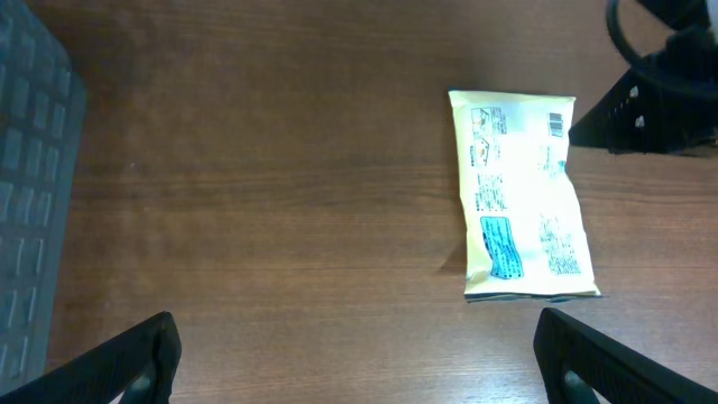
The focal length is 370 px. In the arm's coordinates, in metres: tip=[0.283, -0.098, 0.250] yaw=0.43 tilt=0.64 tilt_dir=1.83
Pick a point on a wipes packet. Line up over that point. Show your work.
Wipes packet: at (527, 245)
Going straight down, the gripper lands at: (323, 283)
Gap right in the image ≈ 0.208 m
Gap up in the image ≈ 0.040 m
Image right, in the arm's axes = (cos(yaw), sin(yaw)) = (cos(0.43), sin(0.43)) = (0.909, 0.417)
Image up, in the arm's axes = (-sin(yaw), cos(yaw)) = (-0.417, 0.909)
Move = gap right × image right + gap up × image up = 0.208 × (0.909, 0.417) + 0.040 × (-0.417, 0.909) = (0.172, 0.123) m
Target = tip + move = (0.283, -0.098) + (0.172, 0.123) = (0.455, 0.025) m
Length of the move = √(0.172² + 0.123²) = 0.211 m
Already lined up (within 0.02 m)? 0.211 ≥ 0.02, so no
